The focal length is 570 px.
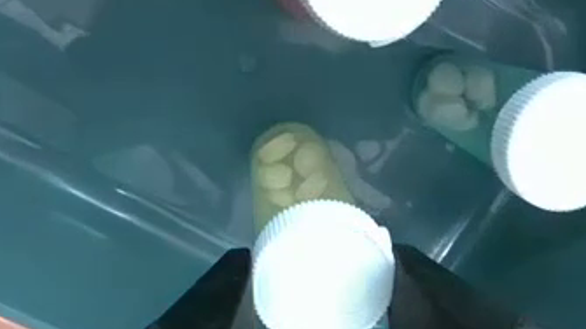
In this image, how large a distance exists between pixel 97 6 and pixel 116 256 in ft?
0.226

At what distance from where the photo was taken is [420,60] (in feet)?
0.549

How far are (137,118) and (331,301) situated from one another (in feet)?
0.303

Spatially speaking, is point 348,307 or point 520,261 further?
point 520,261

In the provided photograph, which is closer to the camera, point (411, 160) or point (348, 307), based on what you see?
point (348, 307)

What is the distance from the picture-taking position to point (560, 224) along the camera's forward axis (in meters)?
0.166

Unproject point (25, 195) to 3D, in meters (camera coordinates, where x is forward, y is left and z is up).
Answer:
(0.156, 0.075, -0.009)

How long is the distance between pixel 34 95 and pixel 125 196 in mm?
39

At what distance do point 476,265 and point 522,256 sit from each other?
14 mm

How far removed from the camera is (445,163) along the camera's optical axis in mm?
176

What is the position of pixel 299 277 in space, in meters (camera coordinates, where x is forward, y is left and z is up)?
(0.098, -0.001, -0.020)

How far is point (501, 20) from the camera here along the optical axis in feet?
0.539

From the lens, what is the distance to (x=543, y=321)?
0.507ft

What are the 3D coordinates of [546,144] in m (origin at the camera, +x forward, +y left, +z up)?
(0.106, -0.047, 0.004)

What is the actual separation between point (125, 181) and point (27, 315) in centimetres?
5.5

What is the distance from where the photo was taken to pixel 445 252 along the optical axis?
0.183 m

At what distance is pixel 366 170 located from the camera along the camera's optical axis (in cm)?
17.6

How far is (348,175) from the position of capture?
17.6 centimetres

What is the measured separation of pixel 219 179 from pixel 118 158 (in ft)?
0.101

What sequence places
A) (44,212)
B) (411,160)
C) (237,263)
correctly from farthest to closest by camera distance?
(411,160)
(44,212)
(237,263)

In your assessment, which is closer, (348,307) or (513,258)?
(348,307)

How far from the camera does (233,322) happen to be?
7.6 centimetres

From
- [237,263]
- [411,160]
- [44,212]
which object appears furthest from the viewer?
[411,160]
